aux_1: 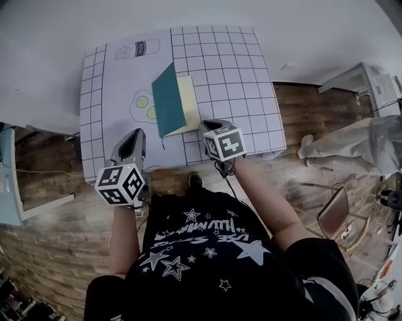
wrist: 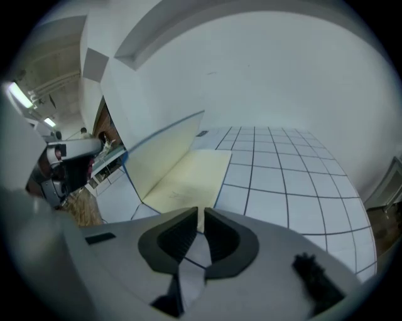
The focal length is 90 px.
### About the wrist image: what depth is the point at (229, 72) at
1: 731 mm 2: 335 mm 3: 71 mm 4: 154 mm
2

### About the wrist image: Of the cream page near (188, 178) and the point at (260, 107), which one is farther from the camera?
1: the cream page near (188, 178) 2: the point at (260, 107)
2

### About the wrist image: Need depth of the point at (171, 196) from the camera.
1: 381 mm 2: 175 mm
2

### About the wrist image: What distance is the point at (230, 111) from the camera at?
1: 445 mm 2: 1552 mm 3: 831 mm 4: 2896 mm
1

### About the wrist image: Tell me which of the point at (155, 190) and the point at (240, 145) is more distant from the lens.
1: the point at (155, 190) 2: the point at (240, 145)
2

